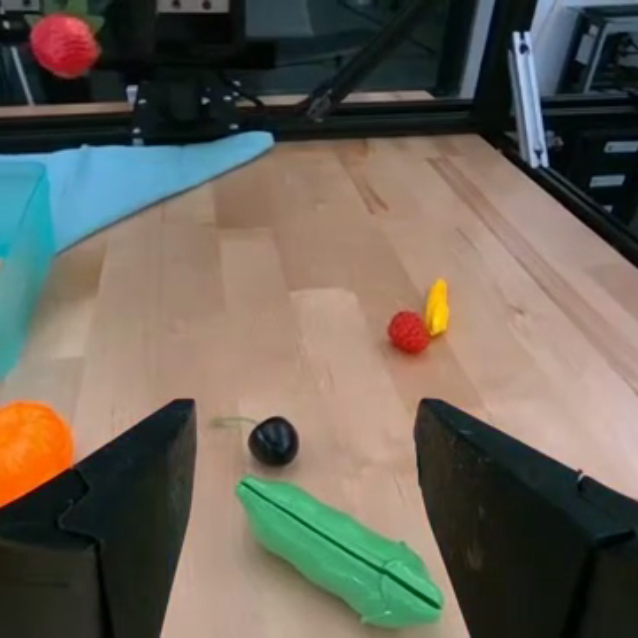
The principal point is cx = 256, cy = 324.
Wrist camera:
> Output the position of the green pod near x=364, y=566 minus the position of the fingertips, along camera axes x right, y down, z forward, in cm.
3.2, 7.5, 11.3
